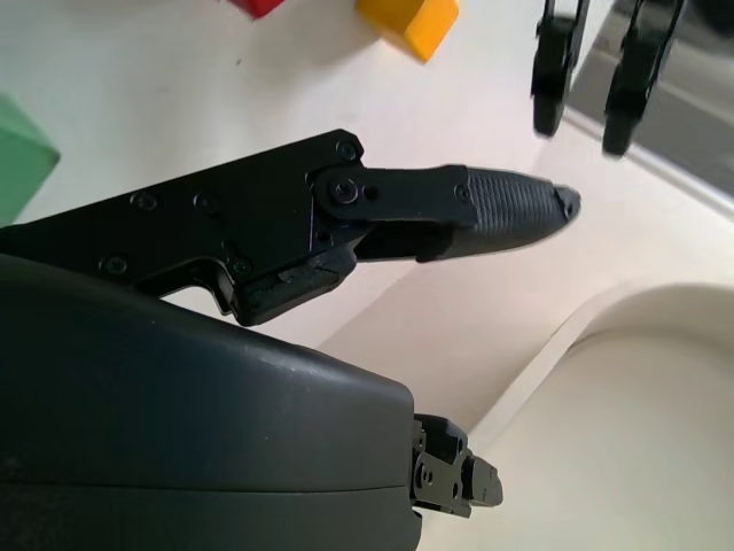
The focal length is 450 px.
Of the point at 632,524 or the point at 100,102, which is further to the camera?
the point at 632,524

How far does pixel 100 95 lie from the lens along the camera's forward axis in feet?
0.742

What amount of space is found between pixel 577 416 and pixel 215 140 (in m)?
0.825

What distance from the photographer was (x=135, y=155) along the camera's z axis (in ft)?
0.862

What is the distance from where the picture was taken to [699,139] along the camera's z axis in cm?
108.7

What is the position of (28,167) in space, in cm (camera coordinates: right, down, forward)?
(-13.9, -4.4, 17.8)

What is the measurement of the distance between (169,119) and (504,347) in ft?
2.735

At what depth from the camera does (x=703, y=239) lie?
1.052 m

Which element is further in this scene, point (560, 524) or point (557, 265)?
point (557, 265)

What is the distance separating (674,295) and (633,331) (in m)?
0.126

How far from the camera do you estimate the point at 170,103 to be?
0.844 feet

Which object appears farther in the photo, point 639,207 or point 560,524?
point 639,207

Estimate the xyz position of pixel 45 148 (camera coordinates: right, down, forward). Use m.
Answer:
(-0.133, -0.051, 0.179)

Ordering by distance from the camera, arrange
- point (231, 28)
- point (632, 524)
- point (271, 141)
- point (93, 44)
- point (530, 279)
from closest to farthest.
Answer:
point (93, 44), point (231, 28), point (271, 141), point (632, 524), point (530, 279)

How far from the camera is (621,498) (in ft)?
2.507

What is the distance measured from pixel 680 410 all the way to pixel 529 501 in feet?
1.141

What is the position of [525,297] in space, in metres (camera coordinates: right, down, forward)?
(0.331, 0.047, 1.000)

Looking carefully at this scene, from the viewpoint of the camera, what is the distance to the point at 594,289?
3.347ft

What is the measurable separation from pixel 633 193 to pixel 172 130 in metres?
1.110

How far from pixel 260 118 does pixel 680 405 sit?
3.018 feet

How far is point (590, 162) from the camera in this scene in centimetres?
110.8

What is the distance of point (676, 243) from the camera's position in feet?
3.451

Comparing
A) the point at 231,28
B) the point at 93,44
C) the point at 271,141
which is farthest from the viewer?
the point at 271,141
